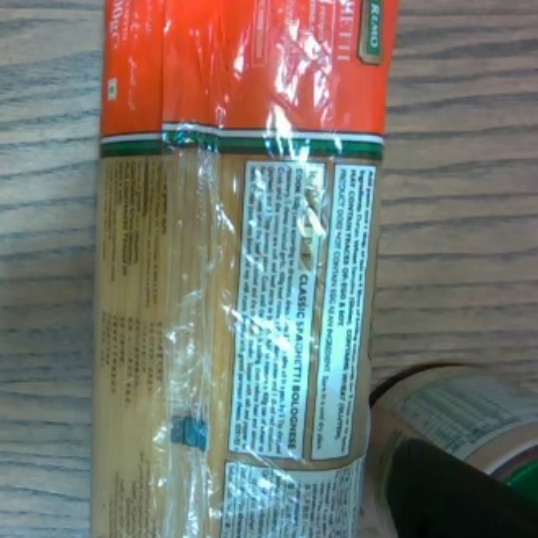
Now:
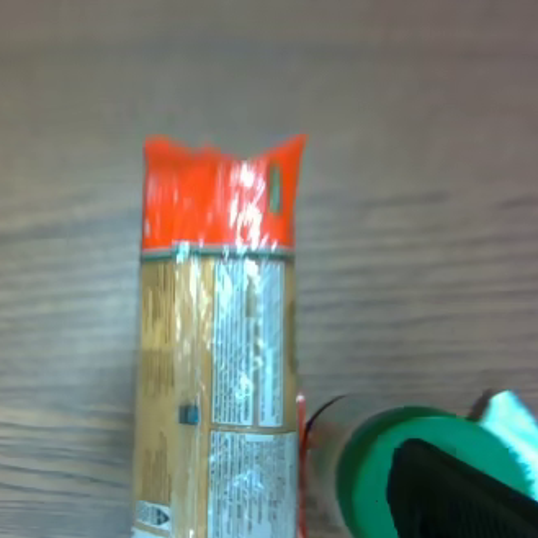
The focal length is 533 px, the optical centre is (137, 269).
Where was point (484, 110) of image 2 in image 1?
out of view
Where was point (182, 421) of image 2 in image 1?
[177, 439]
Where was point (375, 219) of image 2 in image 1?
[497, 79]
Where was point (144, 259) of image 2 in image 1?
[108, 151]
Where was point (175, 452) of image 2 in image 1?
[165, 486]
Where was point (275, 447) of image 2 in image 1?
[335, 487]
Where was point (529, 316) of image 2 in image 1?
out of view
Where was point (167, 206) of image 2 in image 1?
[151, 47]
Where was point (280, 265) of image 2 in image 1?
[369, 169]
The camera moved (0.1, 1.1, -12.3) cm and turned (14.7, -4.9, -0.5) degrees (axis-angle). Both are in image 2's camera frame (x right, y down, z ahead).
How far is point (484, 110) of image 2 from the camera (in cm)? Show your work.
Match in image 1: out of view, so can't triangulate
Depth by eye ≈ 29.9 cm
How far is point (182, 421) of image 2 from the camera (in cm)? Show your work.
Match in image 1: (177, 439)
Lens distortion: small
Corrected for the turn = (177, 439) rotated by (-14.7, 4.9, 0.5) degrees = (229, 611)
Shift in y = 611 - 421 = 190 px
Pixels from centre = 611 - 269 = 342 px
Depth = (focal length · move down - pixels from centre · move ahead) / shift = (533 · 1.1 - 342 · (-12.3)) / 190 = (586.3 - (-4206.6)) / 190 = 4792.9 / 190 = 25.2 cm
